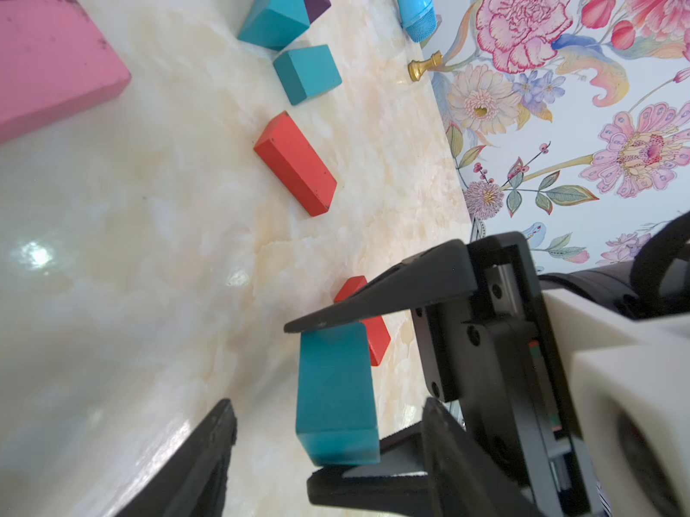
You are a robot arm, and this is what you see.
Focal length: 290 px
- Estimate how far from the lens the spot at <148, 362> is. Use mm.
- Roughly 113 mm
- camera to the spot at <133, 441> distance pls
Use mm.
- Roughly 106 mm
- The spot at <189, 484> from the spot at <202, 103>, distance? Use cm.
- Roughly 15.4 cm
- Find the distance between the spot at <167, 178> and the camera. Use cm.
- Roughly 12.7 cm
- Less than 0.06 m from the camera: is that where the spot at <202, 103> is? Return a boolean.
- False
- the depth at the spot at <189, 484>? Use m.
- Roughly 0.065 m
